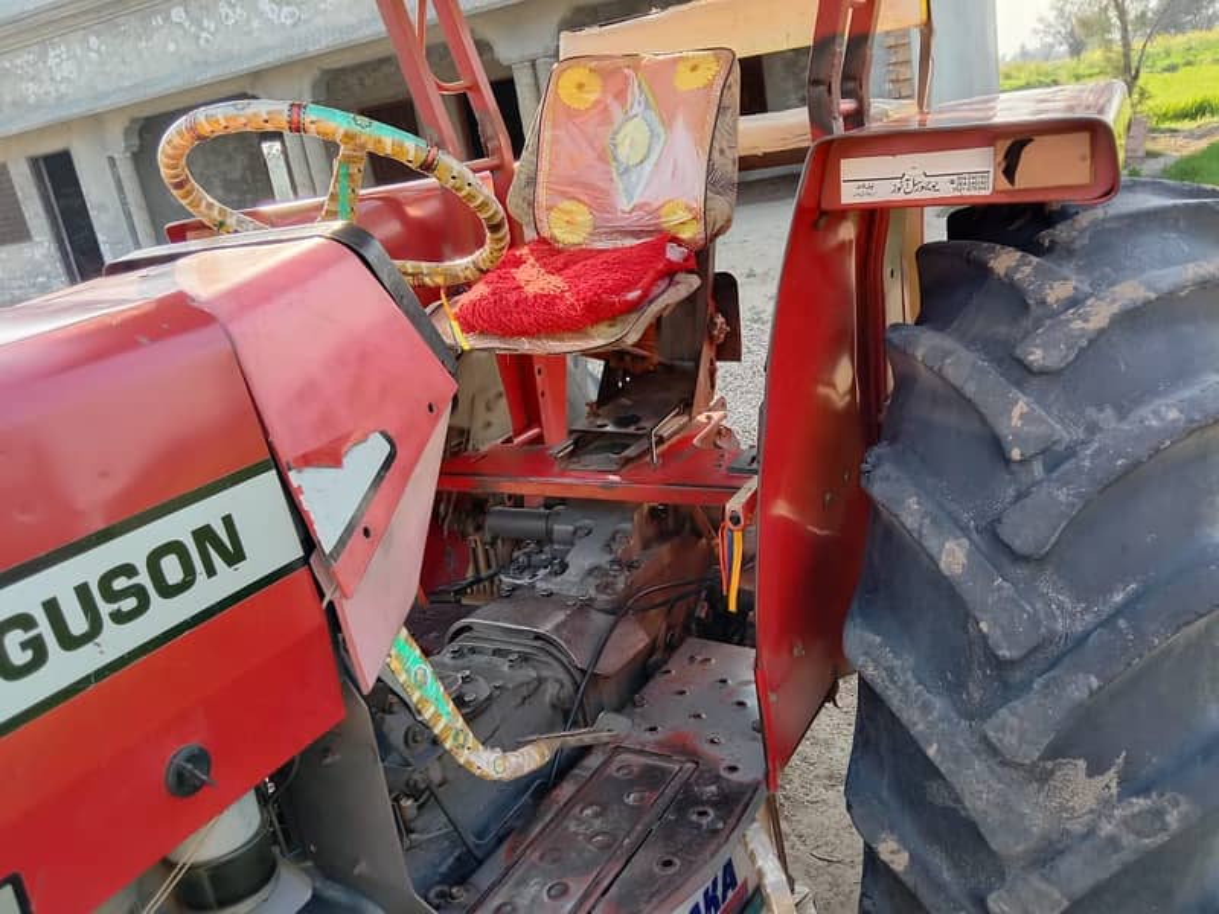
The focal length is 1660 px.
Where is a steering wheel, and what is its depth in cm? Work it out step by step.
Position in the image: (343, 175)
Endpoints: (169, 130), (505, 221)
Size in pixels = sqrt((505 - 169)**2 + (221 - 130)**2) = 348 px
Actual size ~ 41.4 cm
Depth = focal length * actual size / size in pixels = 1660 * 41.4 / 348 = 197.5 cm
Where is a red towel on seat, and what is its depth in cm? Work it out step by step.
Position in the image: (569, 287)
Endpoints: (459, 311), (694, 256)
Size in pixels = sqrt((694 - 459)**2 + (311 - 256)**2) = 241 px
Actual size ~ 38.4 cm
Depth = focal length * actual size / size in pixels = 1660 * 38.4 / 241 = 264.5 cm
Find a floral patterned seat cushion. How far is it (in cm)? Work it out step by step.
Position in the image: (631, 150)
Endpoints: (509, 207), (738, 101)
Size in pixels = sqrt((738 - 509)**2 + (207 - 101)**2) = 252 px
Actual size ~ 44.3 cm
Depth = focal length * actual size / size in pixels = 1660 * 44.3 / 252 = 291.8 cm
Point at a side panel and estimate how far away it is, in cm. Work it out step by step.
Position in the image: (808, 474)
Endpoints: (776, 785), (817, 182)
Size in pixels = sqrt((817 - 776)**2 + (785 - 182)**2) = 604 px
Actual size ~ 76.4 cm
Depth = focal length * actual size / size in pixels = 1660 * 76.4 / 604 = 210.0 cm
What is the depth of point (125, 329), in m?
1.58
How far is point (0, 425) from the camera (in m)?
1.47
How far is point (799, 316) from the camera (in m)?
2.02
